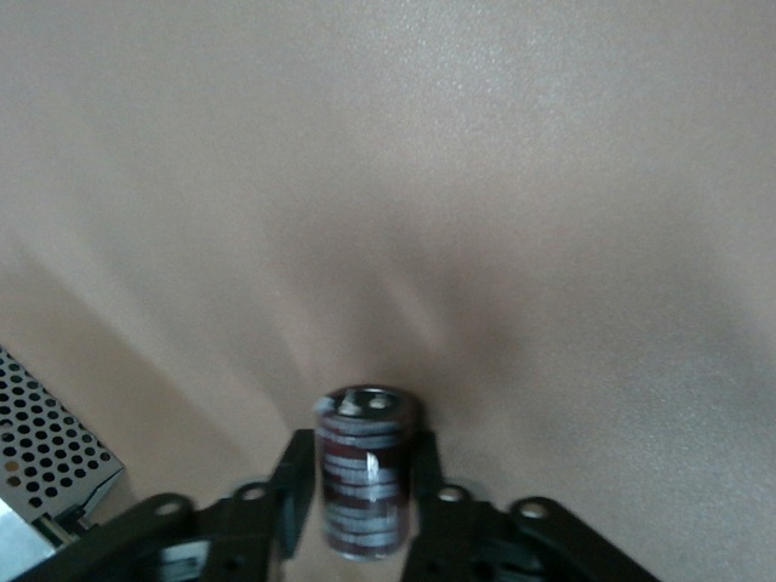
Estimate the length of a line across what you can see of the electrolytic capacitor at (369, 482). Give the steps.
Real size ≈ 5.1 cm
Edge pixels: (369, 386), (369, 559)
Size in the image = 559 - 386 = 173 px
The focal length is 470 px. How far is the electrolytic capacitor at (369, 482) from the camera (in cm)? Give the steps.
Distance from the camera = focal length * real size / size in the image = 470 * 5.1 / 173 = 13.9 cm
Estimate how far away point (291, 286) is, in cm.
15.9
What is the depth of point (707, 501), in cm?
14.3
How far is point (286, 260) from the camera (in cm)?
15.7
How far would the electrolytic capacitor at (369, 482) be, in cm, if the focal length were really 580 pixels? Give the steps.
Distance from the camera = focal length * real size / size in the image = 580 * 5.1 / 173 = 17.1 cm
